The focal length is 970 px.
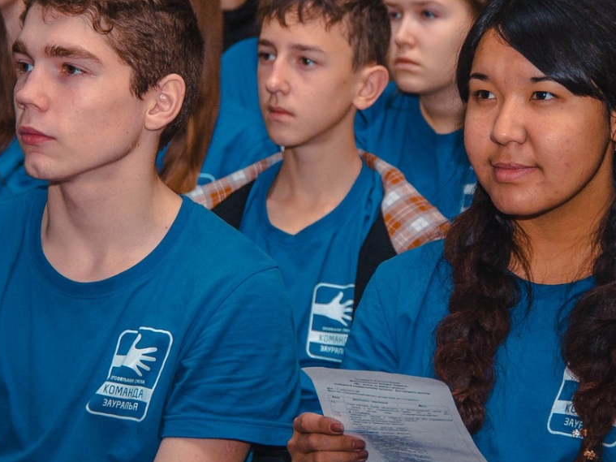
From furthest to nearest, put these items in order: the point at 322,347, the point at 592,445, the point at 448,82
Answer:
the point at 448,82
the point at 322,347
the point at 592,445

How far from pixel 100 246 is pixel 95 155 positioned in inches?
7.0

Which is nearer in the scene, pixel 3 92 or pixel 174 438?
pixel 174 438

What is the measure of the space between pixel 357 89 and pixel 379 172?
0.34m

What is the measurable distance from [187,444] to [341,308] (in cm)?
86

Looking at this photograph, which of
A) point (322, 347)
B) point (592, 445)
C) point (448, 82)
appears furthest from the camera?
point (448, 82)

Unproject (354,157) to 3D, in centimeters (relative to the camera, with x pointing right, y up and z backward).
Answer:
(14, 22, -287)

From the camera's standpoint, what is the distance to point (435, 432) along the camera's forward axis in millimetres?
1533

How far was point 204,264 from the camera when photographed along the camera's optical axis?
72.6 inches

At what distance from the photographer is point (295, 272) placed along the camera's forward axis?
2613 millimetres

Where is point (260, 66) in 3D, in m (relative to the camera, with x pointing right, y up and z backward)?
(-0.15, 0.51, -2.97)

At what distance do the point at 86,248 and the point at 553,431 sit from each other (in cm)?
94

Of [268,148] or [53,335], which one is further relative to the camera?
[268,148]

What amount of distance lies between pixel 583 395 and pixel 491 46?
2.09ft

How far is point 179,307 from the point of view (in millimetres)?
1803

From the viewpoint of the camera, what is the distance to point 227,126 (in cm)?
341

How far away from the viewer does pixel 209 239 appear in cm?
190

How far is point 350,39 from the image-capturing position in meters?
2.95

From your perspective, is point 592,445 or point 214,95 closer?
point 592,445

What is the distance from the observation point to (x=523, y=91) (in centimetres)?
169

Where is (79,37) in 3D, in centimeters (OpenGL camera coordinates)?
(-43, 37, -183)

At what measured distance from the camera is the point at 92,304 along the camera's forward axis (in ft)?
6.03

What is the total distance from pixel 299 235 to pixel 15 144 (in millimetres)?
929
